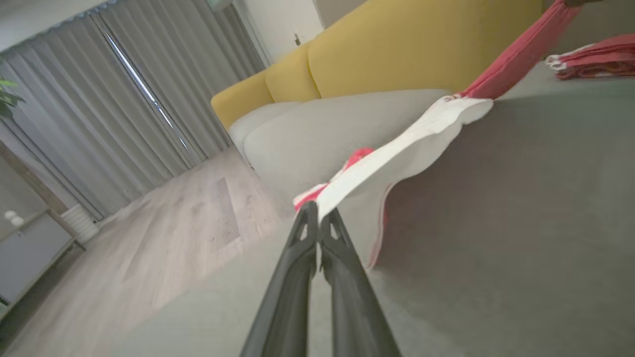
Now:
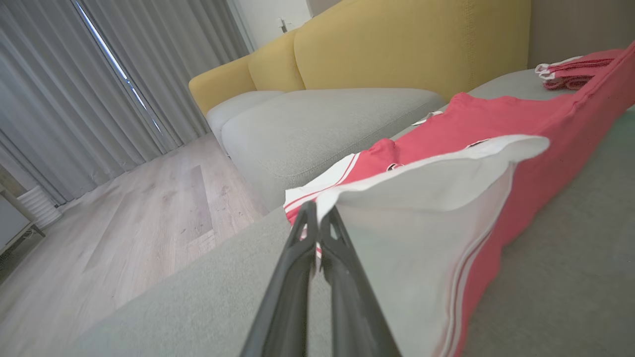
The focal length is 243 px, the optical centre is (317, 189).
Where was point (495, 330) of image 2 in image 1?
[510, 300]
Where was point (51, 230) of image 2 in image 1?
[91, 244]
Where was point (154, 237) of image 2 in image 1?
[186, 246]
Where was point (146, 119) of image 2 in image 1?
[172, 137]
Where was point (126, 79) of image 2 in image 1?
[153, 101]
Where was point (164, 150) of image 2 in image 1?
[190, 165]
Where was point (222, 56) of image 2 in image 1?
[240, 72]
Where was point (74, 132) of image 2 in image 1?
[109, 153]
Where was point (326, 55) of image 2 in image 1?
[340, 63]
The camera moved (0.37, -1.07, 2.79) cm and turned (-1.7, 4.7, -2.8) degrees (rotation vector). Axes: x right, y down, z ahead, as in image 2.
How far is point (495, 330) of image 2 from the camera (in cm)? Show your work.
Match in image 1: (510, 300)
Lens distortion: too large to triangulate
Depth by eye ≈ 14.9 cm
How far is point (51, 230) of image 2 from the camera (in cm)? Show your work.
Match in image 1: (91, 244)
Lens distortion: too large to triangulate
Depth by eye ≈ 203.9 cm
